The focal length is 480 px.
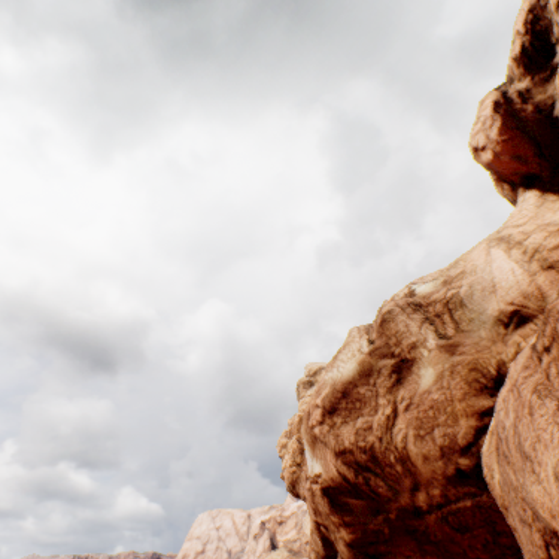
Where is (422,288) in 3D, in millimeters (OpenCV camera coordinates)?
(5370, 367, 19299)

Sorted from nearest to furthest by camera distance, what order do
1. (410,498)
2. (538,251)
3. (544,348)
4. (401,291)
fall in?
(544,348) < (538,251) < (410,498) < (401,291)

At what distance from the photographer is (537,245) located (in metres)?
16.4

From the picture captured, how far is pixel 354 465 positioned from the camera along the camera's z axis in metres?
19.1

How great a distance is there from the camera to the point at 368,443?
19.0 metres

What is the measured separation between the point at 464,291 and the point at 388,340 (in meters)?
3.34

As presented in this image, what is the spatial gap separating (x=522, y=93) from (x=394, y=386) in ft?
38.3

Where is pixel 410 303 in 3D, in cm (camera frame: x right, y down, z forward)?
(492, 95, 1929)

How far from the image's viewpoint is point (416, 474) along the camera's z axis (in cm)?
1783

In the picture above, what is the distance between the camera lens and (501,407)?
46.4ft

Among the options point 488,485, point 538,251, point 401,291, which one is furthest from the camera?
point 401,291

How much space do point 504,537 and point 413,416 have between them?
15.4 feet

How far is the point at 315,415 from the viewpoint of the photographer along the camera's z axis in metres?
20.7

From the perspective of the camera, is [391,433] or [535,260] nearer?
[535,260]

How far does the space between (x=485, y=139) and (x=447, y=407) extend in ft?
31.7

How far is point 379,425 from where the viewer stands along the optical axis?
62.5 ft

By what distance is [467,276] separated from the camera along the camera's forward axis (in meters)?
18.3

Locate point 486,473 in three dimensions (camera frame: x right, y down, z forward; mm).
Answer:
(6095, 5853, 15225)

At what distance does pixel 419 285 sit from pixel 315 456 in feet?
27.6

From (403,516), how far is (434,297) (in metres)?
8.16

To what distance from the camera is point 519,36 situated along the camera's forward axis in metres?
18.5

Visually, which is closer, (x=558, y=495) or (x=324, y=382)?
(x=558, y=495)

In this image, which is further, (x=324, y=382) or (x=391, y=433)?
(x=324, y=382)
